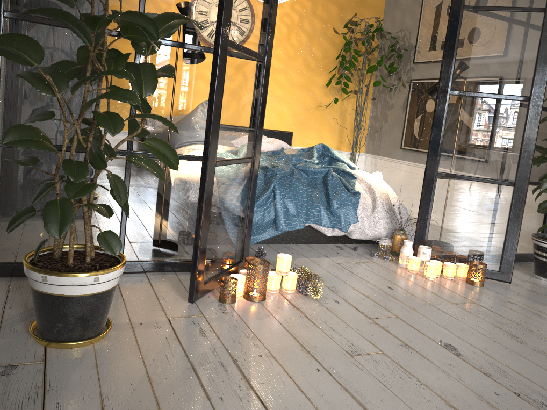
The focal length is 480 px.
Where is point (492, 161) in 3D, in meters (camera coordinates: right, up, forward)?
(1.44, 0.29, 3.11)

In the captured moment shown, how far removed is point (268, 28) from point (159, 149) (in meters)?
1.00

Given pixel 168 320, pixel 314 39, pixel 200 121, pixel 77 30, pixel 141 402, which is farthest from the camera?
pixel 314 39

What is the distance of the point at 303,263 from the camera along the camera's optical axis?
3.10 metres

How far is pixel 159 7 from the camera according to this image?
2320mm

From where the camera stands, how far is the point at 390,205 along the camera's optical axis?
370cm

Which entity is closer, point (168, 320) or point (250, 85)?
point (168, 320)

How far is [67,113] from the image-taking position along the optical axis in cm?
226

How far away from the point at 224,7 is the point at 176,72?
545 mm

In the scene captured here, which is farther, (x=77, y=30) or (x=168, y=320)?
(x=168, y=320)

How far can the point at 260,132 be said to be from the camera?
2648 mm

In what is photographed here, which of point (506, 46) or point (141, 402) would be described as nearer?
point (141, 402)

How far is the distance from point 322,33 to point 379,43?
839 millimetres

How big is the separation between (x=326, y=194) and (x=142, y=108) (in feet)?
6.40

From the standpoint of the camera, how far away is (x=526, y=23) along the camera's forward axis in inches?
116

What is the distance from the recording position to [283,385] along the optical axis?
66.0 inches

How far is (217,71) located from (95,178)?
0.70 m

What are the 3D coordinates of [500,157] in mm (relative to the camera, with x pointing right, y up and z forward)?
(1485, 310, 3095)

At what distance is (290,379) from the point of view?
1715mm

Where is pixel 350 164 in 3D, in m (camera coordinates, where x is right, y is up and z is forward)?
(0.64, 0.34, 3.93)

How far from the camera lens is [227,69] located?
2.14 metres

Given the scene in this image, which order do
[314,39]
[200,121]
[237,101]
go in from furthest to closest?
[314,39] → [200,121] → [237,101]

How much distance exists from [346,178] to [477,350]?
185cm
